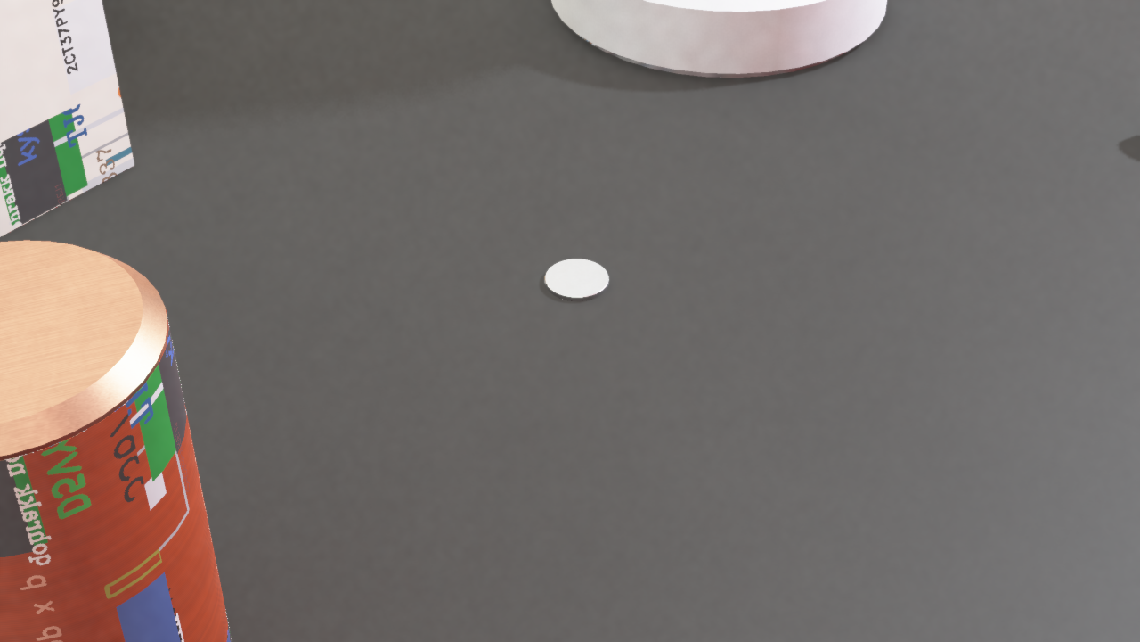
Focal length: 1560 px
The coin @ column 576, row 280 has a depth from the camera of 51.1 cm.
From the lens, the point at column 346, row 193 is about 55.4 cm away.
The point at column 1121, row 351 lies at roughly 48.6 cm from the camera.
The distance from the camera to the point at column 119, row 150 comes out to 55.8 cm.
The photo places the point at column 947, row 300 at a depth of 50.6 cm.
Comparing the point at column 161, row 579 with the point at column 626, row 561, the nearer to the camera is the point at column 161, row 579.
